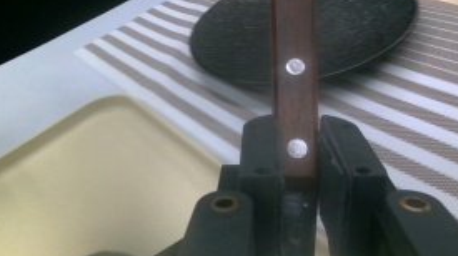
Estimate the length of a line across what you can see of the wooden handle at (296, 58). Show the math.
True span ≈ 1.1 cm
Opposite edges: (271, 59), (315, 58)
Span in pixels = √((315 - 271)² + (59 - 58)²) = 44 px
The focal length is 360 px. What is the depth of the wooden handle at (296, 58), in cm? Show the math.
Depth = focal length × true span / span in pixels = 360 × 1.1 / 44 = 9.0 cm
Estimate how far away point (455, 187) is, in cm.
19.8
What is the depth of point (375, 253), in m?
0.07
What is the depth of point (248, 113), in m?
0.28
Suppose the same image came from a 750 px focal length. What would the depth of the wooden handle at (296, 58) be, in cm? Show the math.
Depth = focal length × true span / span in pixels = 750 × 1.1 / 44 = 18.8 cm
